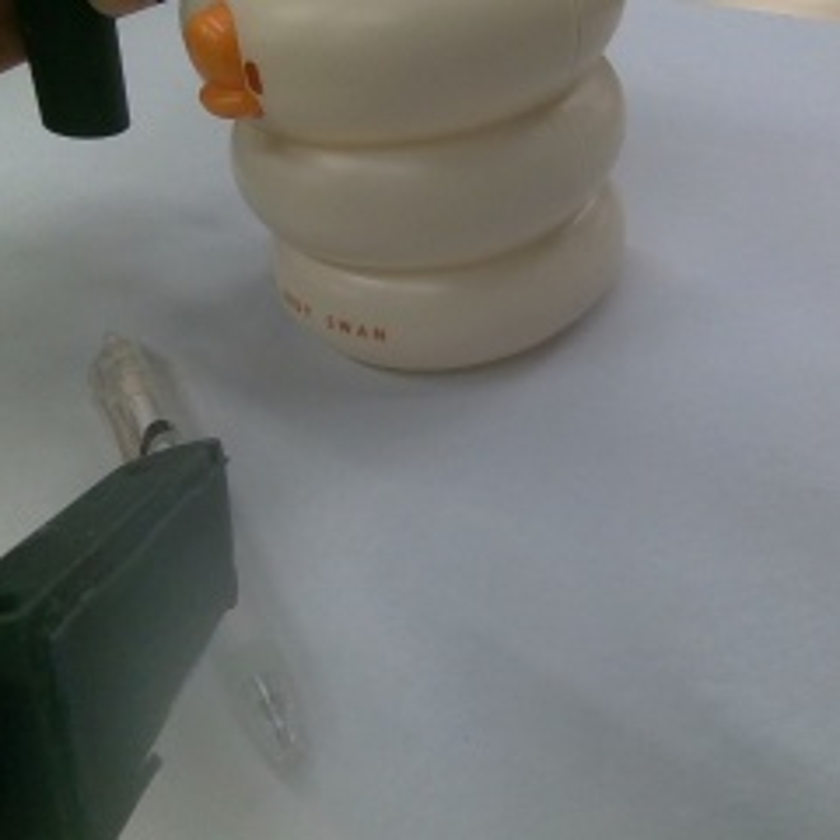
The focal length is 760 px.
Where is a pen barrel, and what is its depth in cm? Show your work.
Position in the image: (68, 71)
Edge pixels: (33, 74), (115, 58)
Span in pixels = √((115 - 33)² + (74 - 58)²) = 84 px
Real span ≈ 2.3 cm
Depth = focal length · real span / span in pixels = 760 · 2.3 / 84 = 20.8 cm
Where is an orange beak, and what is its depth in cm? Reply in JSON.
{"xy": [232, 78], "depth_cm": 15.2}
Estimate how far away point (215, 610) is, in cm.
8.8
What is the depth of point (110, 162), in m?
0.33
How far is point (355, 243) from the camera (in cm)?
17.4
